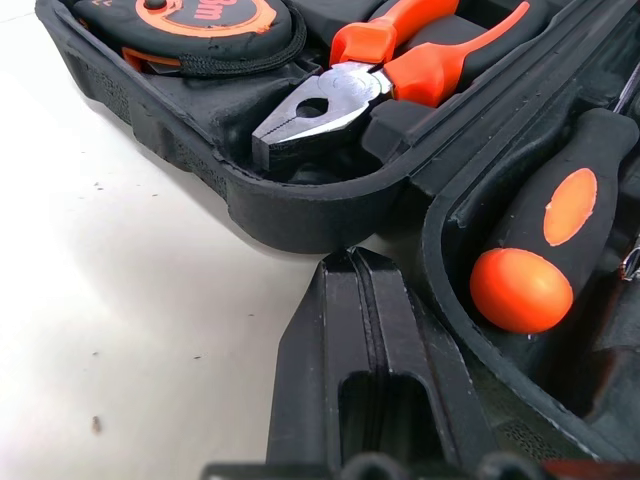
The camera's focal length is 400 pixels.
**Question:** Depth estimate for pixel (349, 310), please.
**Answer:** 7 centimeters

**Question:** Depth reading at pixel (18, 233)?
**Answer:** 11 centimeters

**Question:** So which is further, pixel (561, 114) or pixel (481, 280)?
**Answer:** pixel (561, 114)

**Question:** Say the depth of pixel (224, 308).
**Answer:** 10 centimeters

